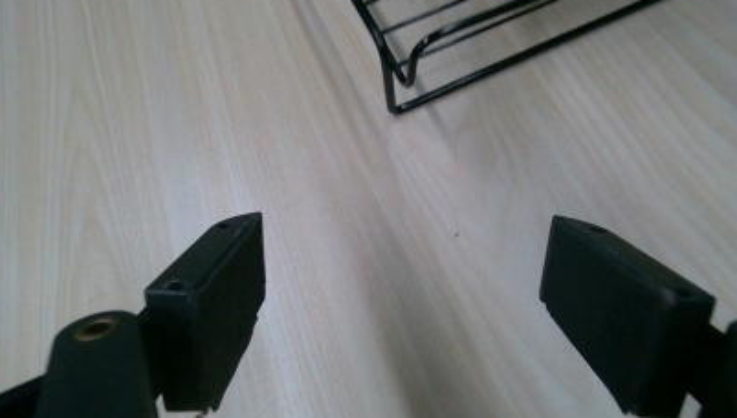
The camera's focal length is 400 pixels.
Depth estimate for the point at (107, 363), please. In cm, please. Maybe 5.4 centimeters.
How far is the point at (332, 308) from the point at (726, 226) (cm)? Close to 15.3 centimeters.
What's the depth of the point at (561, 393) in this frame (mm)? Around 140 millimeters.
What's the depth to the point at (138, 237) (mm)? Around 180 millimeters.
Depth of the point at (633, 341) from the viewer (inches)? Maybe 2.8 inches.
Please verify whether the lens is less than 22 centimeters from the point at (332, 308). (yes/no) Yes.
